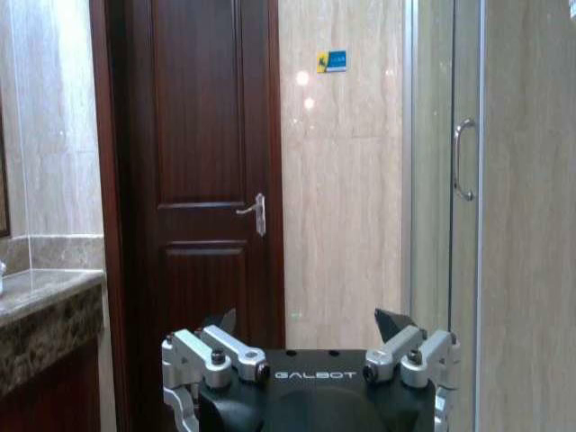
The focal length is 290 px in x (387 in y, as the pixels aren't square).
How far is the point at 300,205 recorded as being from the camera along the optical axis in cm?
125.6

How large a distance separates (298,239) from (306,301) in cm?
20.3

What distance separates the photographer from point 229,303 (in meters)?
1.410

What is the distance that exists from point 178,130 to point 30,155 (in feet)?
2.212

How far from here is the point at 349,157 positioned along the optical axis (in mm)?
1226

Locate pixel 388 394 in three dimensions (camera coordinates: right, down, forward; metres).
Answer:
(0.042, 0.057, 0.127)

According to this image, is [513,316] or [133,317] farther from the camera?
[133,317]

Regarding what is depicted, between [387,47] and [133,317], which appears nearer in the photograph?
[387,47]

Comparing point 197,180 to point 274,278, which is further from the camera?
point 197,180

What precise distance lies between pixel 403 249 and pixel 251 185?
696 mm

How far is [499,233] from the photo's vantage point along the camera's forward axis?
1.197 meters

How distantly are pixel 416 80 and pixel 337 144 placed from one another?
0.353 m

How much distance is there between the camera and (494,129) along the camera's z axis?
117.6 cm

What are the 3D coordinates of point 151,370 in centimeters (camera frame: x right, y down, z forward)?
(-70.4, 56.7, 146.4)

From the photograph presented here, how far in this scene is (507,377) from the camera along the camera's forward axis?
122.3 cm

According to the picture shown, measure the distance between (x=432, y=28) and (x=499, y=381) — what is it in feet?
3.663

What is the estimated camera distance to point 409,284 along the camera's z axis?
1.204 meters

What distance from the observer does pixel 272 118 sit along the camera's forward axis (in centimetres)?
122.6

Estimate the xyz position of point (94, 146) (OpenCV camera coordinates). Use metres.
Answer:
(-0.890, -0.247, 1.318)

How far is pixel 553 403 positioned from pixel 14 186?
241.6cm

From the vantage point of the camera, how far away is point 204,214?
1393mm
